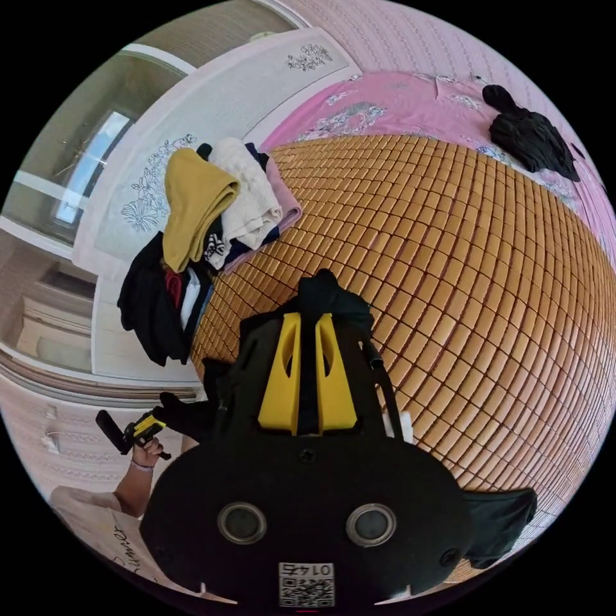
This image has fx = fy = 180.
Please tell me the depth of point (x=206, y=254) as seen from the camera. Answer in inches. Roughly is fine. Return JSON. -> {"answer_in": 14}
Please tell me the depth of point (x=226, y=250) as seen from the camera. Answer in inches. Roughly is fine. Return JSON. -> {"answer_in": 14}
Please tell me the depth of point (x=230, y=323) as seen from the camera. Answer in inches. Roughly is fine. Return JSON. -> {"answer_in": 16}
Please tell me the depth of point (x=437, y=419) as seen from the camera. Answer in inches. Roughly is fine. Return JSON. -> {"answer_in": 7}
Please tell me the depth of point (x=173, y=201) as seen from the camera. Answer in inches. Roughly is fine. Return JSON. -> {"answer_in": 11}
Please tell me the depth of point (x=403, y=244) as seen from the camera. Answer in inches. Roughly is fine. Return JSON. -> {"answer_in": 9}
Let me know whether point (x=369, y=157) is farther from the camera than 4.9 in. Return JSON. -> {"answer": true}
